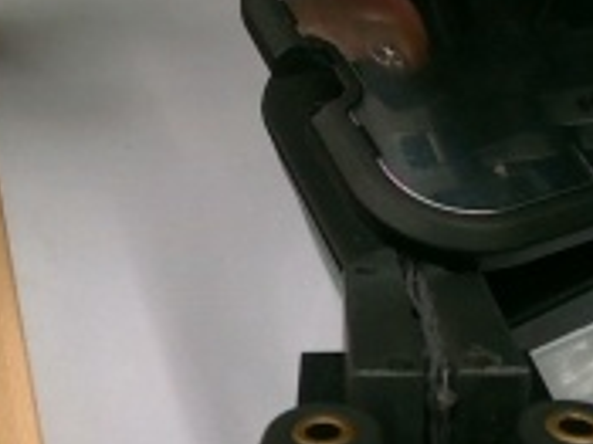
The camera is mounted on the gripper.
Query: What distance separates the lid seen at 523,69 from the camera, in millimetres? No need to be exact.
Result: Approximately 126 mm.
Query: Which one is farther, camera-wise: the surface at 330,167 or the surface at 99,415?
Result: The surface at 99,415.
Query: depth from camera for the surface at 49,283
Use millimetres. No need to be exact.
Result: Approximately 230 mm.
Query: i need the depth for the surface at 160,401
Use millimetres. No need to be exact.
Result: Approximately 201 mm.
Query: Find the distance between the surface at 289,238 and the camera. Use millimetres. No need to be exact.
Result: Approximately 220 mm.
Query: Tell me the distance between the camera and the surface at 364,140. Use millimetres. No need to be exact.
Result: Approximately 124 mm.
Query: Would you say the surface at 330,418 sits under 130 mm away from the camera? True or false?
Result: True.
